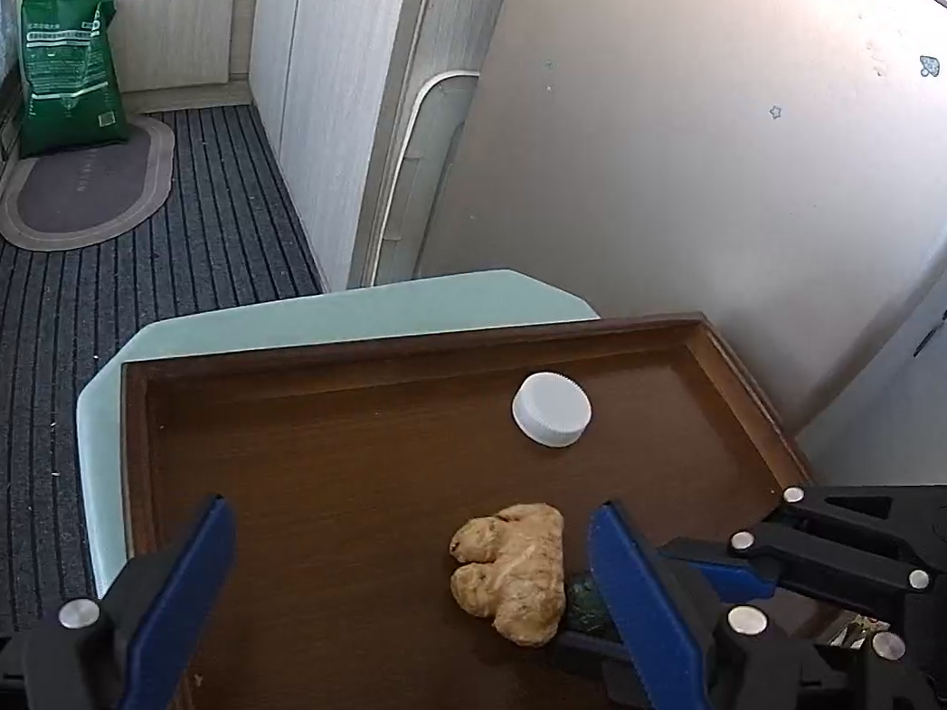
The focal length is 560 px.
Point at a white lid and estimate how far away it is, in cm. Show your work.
Pixel: (551, 408)
Edge pixels: (517, 392), (586, 427)
Apparent size = sqrt((586 - 517)^2 + (427 - 392)^2) = 77 px
True size ≈ 3.1 cm
Depth = focal length * true size / apparent size = 560 * 3.1 / 77 = 22.5 cm
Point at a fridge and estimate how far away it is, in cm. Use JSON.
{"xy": [787, 57], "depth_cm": 20.2}
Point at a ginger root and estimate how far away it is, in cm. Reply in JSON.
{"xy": [511, 580], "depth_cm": 14.6}
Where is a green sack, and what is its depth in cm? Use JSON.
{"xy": [69, 78], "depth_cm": 92.3}
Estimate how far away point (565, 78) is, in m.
0.367
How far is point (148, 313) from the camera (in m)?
0.774
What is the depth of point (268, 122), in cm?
106.4
